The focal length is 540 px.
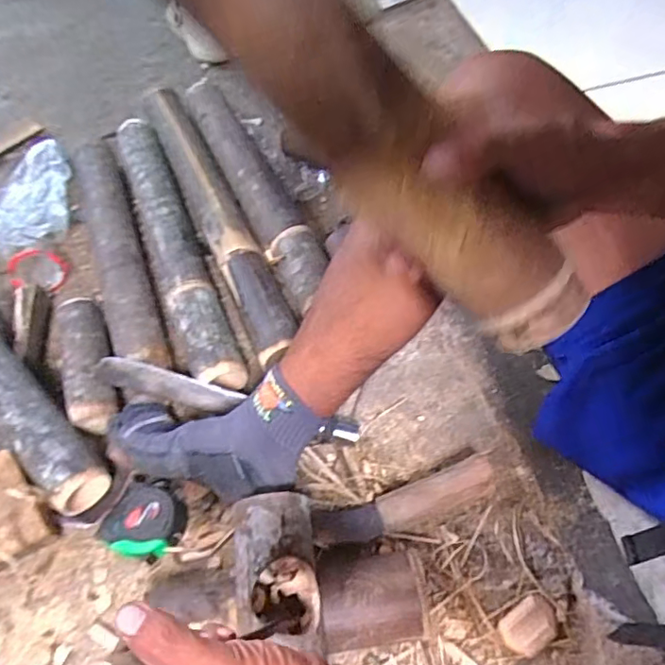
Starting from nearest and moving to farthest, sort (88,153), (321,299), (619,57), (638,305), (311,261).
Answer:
1. (638,305)
2. (321,299)
3. (311,261)
4. (88,153)
5. (619,57)

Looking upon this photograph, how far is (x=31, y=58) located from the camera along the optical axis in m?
1.128

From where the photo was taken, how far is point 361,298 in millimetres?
500

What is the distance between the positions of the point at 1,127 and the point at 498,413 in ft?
3.387

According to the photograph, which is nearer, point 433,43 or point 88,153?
point 88,153

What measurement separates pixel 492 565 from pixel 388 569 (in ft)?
0.404

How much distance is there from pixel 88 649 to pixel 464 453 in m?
0.454

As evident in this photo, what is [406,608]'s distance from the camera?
19.77 inches

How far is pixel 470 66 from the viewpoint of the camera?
0.436 metres

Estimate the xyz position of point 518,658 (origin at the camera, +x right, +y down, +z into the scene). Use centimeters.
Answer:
(18.1, 31.9, 52.9)

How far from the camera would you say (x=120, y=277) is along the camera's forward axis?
725 millimetres

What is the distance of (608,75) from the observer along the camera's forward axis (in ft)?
4.127

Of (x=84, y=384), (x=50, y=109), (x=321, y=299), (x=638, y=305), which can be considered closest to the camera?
(x=638, y=305)

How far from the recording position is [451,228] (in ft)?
0.996

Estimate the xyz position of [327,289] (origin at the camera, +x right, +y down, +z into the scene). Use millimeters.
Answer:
(-6, -41, 527)

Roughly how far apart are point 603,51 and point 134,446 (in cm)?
127.0

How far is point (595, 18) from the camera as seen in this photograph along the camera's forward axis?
3.957 feet

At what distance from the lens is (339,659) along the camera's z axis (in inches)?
20.57

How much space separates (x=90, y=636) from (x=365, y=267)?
0.468 meters

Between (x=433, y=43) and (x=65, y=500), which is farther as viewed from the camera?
(x=433, y=43)

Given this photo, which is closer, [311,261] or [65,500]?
[65,500]

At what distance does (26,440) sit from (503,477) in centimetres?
53.0

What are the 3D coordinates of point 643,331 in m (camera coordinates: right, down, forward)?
(0.231, -0.001, 0.417)
